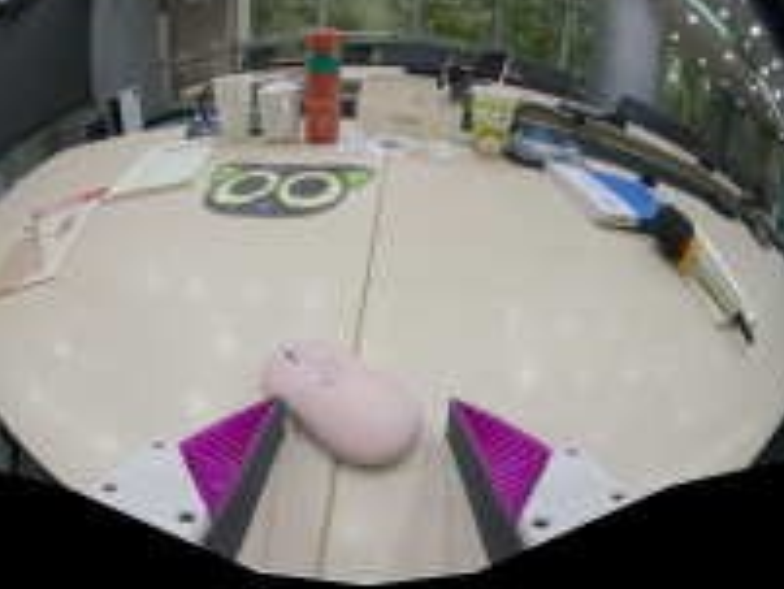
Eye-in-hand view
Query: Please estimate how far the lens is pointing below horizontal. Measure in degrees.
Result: 42
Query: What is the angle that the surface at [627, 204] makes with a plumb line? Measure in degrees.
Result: 88
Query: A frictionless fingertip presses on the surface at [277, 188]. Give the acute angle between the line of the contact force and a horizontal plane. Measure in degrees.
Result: 89
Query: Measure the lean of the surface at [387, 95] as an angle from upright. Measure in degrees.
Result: 57
